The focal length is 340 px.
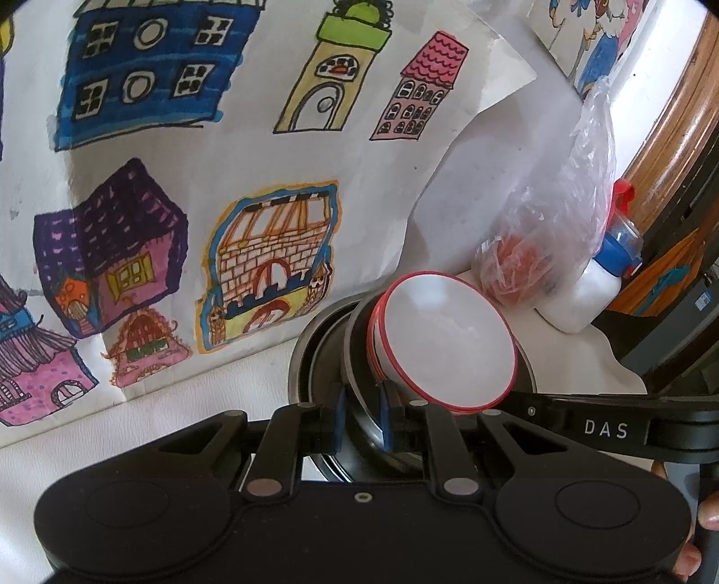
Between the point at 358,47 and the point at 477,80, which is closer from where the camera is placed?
the point at 358,47

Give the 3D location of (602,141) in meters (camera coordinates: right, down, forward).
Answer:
(0.225, -0.158, 0.226)

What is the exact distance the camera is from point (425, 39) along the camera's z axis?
0.350 feet

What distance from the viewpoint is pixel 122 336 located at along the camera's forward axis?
0.123 metres

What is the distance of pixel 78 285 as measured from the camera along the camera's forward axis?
0.296 ft

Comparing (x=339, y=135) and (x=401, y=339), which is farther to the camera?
(x=401, y=339)

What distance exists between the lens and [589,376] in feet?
1.104

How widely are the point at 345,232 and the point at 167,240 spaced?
10.1 centimetres

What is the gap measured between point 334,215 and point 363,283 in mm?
68

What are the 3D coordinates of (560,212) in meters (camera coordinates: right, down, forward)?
(0.173, -0.085, 0.248)

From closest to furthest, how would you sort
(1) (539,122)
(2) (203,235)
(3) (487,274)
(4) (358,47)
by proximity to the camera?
(4) (358,47)
(2) (203,235)
(1) (539,122)
(3) (487,274)

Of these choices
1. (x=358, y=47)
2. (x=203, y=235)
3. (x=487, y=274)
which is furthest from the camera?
(x=487, y=274)

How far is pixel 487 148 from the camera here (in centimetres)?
21.4

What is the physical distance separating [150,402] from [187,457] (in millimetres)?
130

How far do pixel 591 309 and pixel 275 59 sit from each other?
1.320ft

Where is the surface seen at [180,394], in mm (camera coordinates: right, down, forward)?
(-108, 50, 174)

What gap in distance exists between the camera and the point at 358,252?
0.676 feet

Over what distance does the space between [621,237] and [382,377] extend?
0.333 metres

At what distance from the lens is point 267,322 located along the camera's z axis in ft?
0.625

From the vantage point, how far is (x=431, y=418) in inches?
3.60

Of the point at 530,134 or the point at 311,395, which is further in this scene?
the point at 530,134

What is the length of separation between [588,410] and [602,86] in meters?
0.316

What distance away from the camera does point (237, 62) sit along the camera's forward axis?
7.7 centimetres
